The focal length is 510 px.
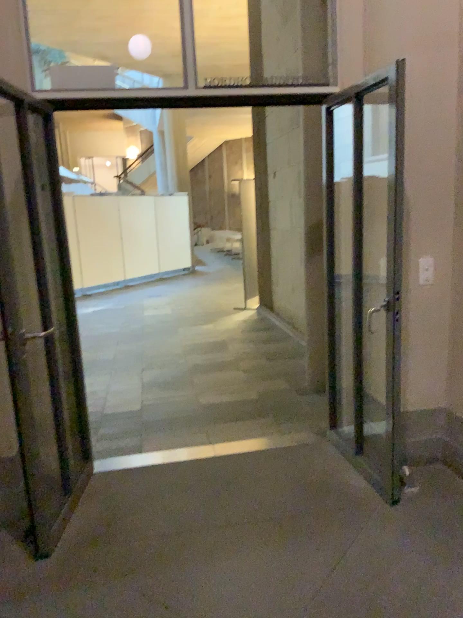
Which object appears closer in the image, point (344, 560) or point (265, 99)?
point (344, 560)

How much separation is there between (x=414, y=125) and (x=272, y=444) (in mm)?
2107

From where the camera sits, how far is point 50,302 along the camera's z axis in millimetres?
2938

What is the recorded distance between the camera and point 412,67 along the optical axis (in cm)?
266

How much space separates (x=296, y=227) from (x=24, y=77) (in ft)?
9.15

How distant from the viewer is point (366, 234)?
2916mm

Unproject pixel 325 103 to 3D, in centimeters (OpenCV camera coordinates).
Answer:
(54, -113, 294)

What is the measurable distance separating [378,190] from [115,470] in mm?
2256

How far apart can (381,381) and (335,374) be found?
47 centimetres

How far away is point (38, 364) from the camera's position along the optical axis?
2.56 m

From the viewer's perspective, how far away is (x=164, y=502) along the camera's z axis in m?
2.77

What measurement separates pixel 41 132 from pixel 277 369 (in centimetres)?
300

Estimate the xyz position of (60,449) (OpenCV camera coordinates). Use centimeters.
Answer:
(-90, 78, 272)

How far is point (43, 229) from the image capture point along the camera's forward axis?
288 cm

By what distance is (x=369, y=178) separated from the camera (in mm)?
2830

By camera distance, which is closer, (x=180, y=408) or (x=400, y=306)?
(x=400, y=306)

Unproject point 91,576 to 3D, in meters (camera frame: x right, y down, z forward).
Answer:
(-0.60, 1.19, 2.23)

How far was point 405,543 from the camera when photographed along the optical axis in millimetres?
2350

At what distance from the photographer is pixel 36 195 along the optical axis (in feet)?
9.27

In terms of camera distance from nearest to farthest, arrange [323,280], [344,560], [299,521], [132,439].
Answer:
[344,560]
[299,521]
[132,439]
[323,280]

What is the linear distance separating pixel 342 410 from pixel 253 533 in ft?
4.00

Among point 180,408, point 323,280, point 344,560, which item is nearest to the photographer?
point 344,560

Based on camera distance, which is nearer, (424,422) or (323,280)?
(424,422)
